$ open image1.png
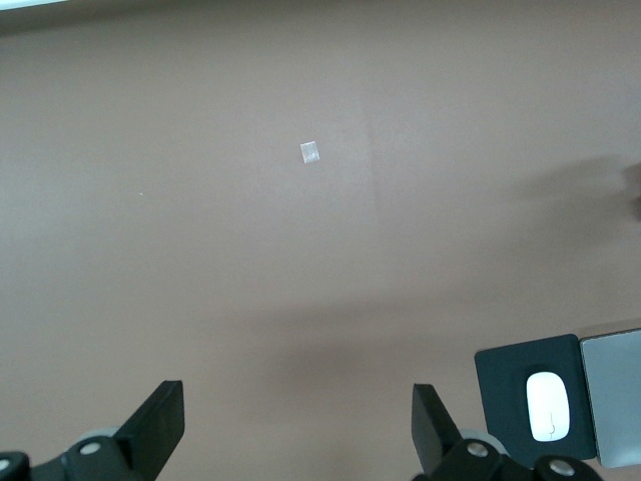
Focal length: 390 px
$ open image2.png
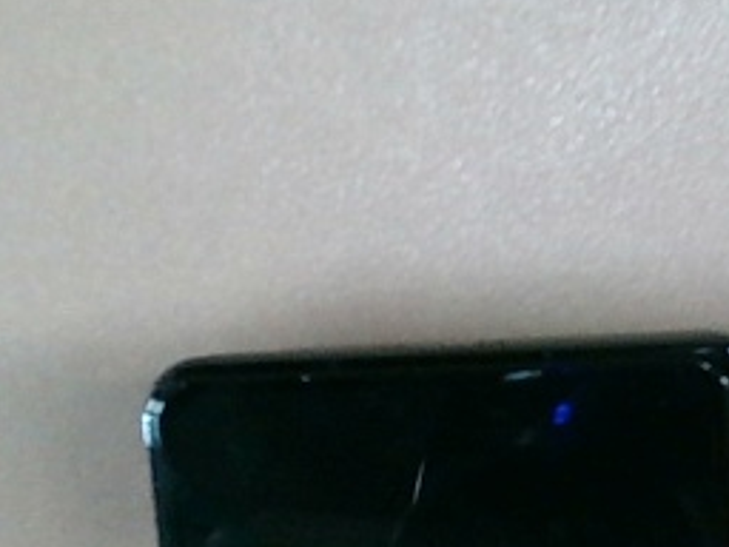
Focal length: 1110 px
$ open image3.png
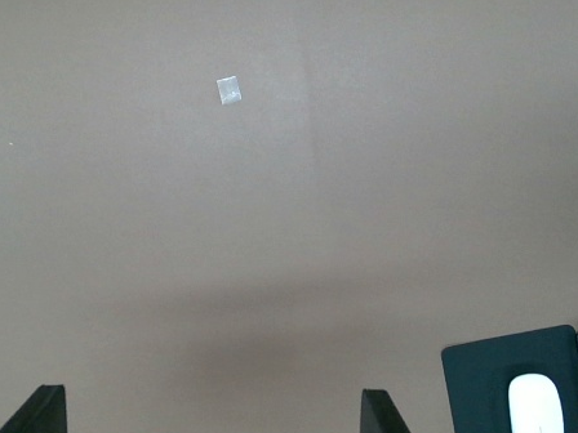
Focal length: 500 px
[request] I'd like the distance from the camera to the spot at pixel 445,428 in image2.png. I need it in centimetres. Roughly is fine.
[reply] 12 centimetres.
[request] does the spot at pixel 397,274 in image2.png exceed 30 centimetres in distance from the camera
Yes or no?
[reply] No.
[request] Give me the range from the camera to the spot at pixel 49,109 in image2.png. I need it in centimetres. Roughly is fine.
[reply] 15 centimetres.
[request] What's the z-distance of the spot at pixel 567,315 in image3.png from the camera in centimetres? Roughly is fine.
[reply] 63 centimetres.
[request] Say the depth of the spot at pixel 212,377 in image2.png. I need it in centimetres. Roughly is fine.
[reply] 13 centimetres.
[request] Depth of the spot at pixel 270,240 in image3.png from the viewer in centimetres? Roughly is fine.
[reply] 61 centimetres.
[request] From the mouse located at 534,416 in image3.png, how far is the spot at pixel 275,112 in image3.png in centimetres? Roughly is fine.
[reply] 48 centimetres.
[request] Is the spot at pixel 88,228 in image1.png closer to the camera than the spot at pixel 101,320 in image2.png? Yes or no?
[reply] No.
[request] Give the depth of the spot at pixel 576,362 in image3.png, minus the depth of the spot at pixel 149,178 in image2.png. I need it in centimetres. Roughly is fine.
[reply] 48 centimetres.
